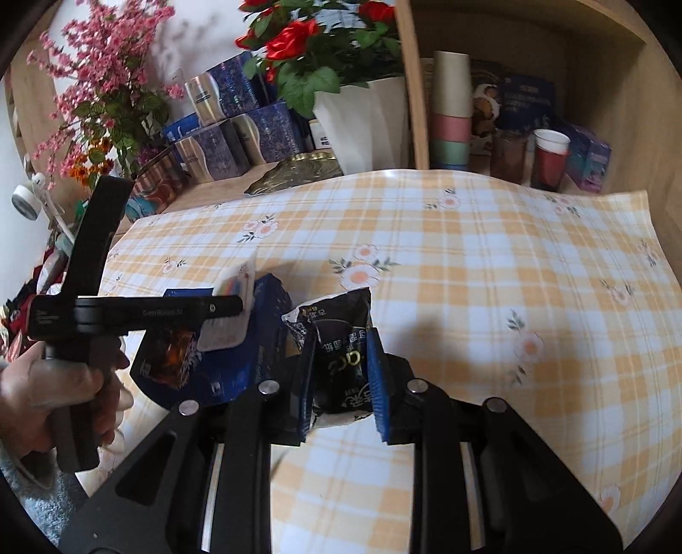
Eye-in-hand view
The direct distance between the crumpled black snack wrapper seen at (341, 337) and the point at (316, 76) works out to 30.9 cm.
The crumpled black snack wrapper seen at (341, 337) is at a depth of 11.8 cm.
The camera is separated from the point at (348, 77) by 28.8 cm.
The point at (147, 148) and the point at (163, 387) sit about 101.3 cm from each other.
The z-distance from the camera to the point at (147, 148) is 73.8 cm.
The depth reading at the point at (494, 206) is 30.5 cm.
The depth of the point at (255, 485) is 4.2 cm.
